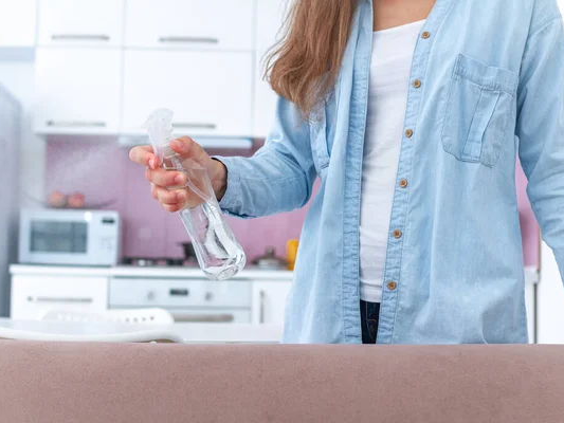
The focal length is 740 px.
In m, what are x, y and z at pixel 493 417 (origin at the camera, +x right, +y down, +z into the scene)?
(0.19, 0.19, 0.66)

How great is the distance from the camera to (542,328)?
284cm

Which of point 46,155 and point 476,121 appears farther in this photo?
point 46,155

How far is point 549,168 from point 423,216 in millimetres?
167

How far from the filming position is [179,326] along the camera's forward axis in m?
2.05

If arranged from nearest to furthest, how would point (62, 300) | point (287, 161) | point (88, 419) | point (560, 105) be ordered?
point (88, 419) < point (560, 105) < point (287, 161) < point (62, 300)

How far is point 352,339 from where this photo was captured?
989 millimetres

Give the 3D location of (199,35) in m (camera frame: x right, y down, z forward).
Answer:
(-0.41, -0.87, 3.66)

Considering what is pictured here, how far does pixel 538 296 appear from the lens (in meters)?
2.94

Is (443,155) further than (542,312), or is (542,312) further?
(542,312)

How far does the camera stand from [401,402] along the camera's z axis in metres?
0.66

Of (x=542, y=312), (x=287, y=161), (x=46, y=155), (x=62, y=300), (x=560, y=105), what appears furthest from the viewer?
(x=46, y=155)

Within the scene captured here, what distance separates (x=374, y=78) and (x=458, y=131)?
149 millimetres

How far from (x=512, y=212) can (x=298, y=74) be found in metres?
0.37

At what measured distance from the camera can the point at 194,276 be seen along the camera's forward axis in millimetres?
3331

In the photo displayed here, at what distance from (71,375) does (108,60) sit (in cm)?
320

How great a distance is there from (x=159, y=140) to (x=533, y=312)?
7.99 feet

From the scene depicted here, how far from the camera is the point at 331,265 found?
1.00 m

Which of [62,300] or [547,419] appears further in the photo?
[62,300]

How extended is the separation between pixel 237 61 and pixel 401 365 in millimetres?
3136

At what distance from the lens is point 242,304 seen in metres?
3.35

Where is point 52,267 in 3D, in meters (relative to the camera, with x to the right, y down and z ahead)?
(-1.06, 0.26, 3.40)

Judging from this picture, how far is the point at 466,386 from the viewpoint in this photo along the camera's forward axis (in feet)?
2.20
